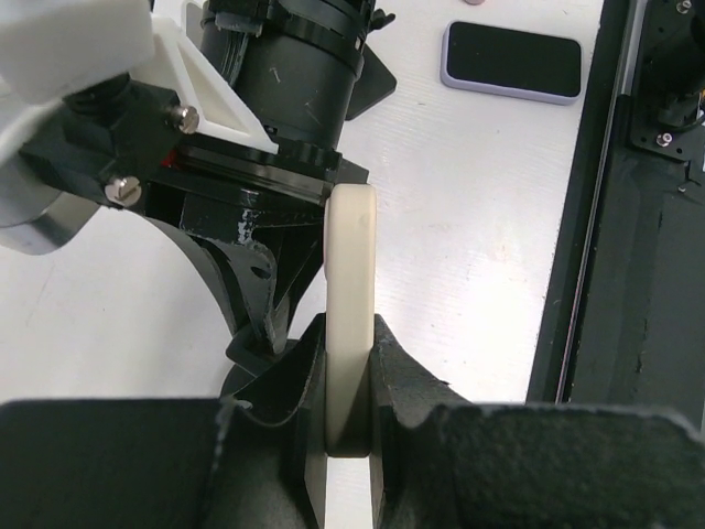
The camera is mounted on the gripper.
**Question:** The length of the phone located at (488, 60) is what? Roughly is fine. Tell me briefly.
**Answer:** Probably 6 inches.

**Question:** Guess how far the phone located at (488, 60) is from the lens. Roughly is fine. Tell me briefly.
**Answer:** 18 inches or so.

